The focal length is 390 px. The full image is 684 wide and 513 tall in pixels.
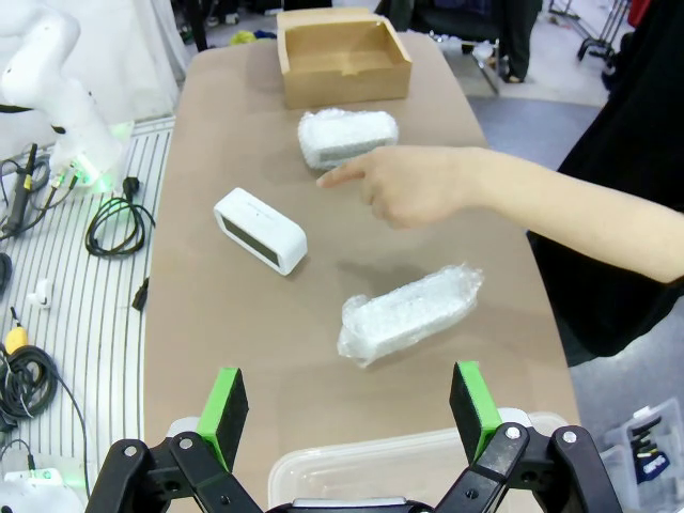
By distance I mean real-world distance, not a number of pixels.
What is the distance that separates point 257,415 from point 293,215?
0.302 m

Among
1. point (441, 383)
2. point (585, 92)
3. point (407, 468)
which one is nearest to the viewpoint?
point (407, 468)

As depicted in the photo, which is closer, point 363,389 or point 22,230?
point 363,389

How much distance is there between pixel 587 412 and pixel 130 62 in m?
2.597

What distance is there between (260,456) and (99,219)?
0.633m

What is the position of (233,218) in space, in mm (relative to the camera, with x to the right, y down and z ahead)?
(-146, -62, 512)

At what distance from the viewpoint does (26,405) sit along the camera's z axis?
1.761 ft

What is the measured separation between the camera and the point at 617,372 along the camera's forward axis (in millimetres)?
1381

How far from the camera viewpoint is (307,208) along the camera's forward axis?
60.4cm

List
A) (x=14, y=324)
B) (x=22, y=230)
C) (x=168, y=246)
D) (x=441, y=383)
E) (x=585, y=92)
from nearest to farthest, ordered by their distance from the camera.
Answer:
(x=441, y=383) < (x=168, y=246) < (x=14, y=324) < (x=22, y=230) < (x=585, y=92)

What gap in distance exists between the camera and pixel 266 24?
2408 millimetres

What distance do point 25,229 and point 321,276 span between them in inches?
29.61

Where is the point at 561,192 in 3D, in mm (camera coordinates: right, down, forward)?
(205, -67, 321)

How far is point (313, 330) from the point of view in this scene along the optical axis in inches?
20.25

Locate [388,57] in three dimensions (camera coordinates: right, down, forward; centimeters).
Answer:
(10.3, -46.0, 77.7)

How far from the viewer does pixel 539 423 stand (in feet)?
1.198

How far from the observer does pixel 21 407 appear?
0.529m

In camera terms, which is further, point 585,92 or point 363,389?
point 585,92

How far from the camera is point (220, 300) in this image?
53.3cm

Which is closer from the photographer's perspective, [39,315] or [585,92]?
[39,315]

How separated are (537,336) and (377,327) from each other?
254 mm

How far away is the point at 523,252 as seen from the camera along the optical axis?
57.2 centimetres

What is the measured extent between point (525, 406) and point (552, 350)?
0.314 ft
